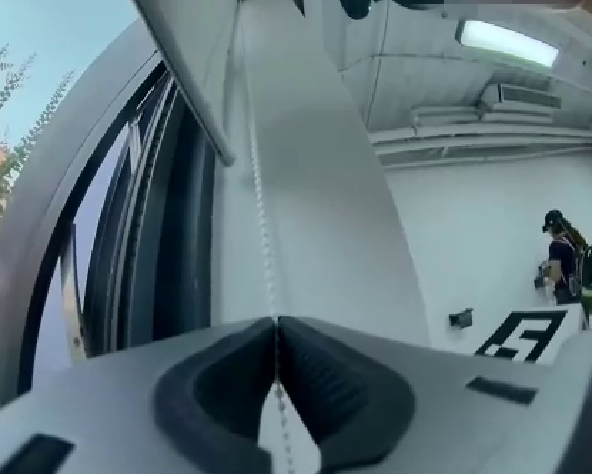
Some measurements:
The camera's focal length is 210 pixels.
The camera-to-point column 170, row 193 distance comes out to 23.0 cm.
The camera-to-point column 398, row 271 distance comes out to 22.3 cm.
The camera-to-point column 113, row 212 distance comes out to 22.6 cm.
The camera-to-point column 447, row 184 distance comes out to 192.1 cm.
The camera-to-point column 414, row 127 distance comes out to 160.6 cm.
